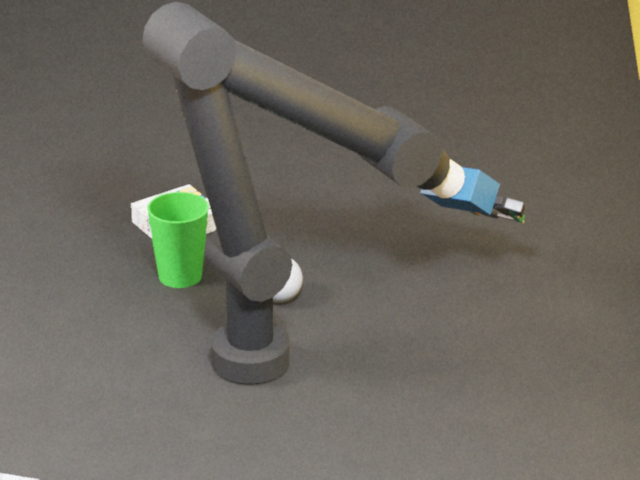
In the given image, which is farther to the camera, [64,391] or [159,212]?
[159,212]

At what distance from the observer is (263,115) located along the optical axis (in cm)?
290.4

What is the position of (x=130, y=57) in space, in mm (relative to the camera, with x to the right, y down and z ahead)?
(-271, -261, 3054)

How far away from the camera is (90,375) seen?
93.57 inches

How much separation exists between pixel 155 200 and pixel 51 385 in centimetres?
28.2

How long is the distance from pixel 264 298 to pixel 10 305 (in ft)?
1.163

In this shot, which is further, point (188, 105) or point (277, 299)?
point (277, 299)

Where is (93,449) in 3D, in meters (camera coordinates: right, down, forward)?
(-0.240, 0.222, 2.260)

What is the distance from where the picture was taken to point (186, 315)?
248.1cm

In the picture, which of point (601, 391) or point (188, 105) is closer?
point (188, 105)

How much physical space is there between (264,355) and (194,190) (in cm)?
38.8

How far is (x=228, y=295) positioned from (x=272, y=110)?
23.3cm

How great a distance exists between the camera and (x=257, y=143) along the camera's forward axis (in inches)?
111.67

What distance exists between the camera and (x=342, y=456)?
225.1cm

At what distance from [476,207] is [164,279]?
0.387 m

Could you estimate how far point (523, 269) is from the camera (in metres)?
2.569

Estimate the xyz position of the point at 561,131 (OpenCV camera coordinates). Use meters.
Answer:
(0.325, -0.146, 2.867)

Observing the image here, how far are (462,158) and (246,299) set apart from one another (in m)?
0.577

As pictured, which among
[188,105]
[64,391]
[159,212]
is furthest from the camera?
[159,212]

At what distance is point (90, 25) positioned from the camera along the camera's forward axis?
10.314 feet

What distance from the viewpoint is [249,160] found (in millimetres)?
2797

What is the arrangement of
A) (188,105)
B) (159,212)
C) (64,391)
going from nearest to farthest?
(188,105), (64,391), (159,212)

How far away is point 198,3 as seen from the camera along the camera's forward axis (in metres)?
3.210
